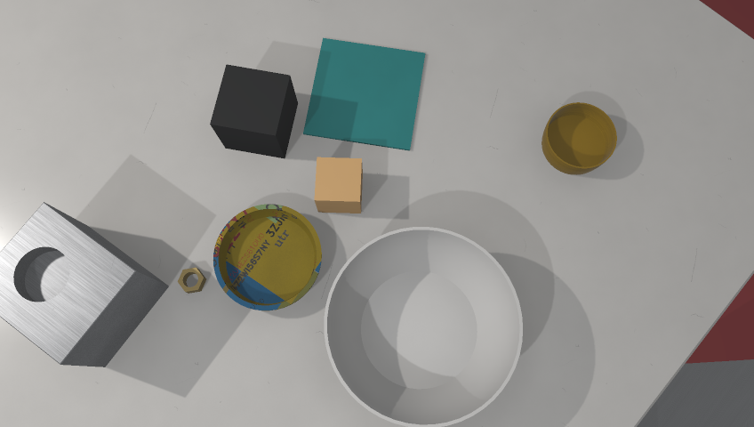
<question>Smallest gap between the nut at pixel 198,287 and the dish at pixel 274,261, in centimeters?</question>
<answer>1.1 cm</answer>
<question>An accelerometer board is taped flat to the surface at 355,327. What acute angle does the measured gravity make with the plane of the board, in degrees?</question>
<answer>38 deg</answer>
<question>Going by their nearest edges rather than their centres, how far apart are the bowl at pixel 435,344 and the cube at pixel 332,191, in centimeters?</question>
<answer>3.3 cm</answer>
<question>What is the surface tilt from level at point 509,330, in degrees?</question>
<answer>68 deg</answer>
